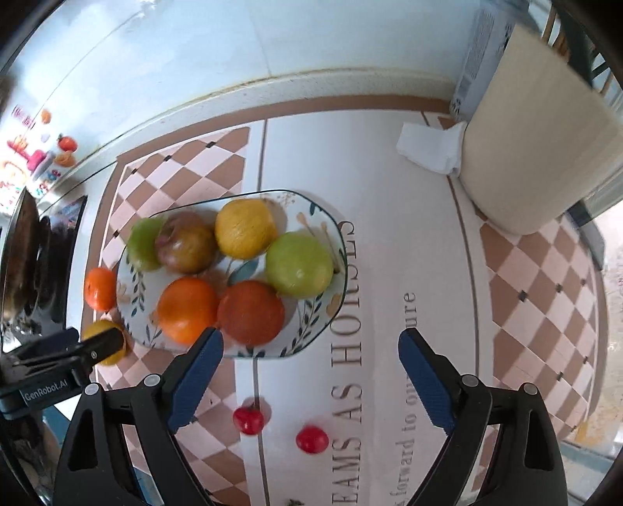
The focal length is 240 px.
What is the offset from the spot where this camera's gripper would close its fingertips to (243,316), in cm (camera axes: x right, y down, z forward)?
(-5.0, 0.2, 4.1)

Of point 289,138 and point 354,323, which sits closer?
point 354,323

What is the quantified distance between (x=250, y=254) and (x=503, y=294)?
263mm

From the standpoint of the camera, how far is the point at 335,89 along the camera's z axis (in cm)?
27.7

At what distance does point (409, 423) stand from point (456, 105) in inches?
15.53

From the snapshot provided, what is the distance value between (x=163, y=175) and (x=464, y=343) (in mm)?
439

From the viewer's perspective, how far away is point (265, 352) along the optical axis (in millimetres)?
191

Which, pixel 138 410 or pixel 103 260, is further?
pixel 103 260

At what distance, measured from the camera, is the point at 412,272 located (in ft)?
0.714

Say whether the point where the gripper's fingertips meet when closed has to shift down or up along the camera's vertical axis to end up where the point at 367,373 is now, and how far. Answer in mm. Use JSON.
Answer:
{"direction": "down", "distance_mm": 63}

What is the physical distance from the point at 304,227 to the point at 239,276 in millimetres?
79

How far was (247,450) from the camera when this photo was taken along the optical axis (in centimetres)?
19.1

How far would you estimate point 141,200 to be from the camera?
11.44 inches

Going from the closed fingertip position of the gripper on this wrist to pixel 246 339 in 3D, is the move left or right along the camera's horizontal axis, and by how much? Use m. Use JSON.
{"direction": "left", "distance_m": 0.051}

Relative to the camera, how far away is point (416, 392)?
0.188 meters

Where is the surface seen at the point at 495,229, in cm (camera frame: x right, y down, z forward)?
(21.3, -4.0, 21.5)

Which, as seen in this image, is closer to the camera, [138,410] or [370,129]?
[138,410]

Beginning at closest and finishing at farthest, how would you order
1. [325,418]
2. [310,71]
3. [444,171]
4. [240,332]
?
[240,332] < [325,418] < [444,171] < [310,71]

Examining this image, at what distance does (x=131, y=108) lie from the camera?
0.248 m

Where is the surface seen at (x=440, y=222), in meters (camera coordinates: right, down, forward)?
(0.137, -0.044, 0.226)

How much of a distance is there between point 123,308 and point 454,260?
376mm

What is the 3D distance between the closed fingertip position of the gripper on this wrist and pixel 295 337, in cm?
7.4

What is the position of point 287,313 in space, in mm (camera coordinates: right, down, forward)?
(-21, 44, 214)

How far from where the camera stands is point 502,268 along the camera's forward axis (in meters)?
0.203

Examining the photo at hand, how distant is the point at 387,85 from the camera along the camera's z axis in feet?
0.864

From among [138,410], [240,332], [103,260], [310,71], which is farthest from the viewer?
[103,260]

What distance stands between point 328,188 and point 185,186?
191 mm
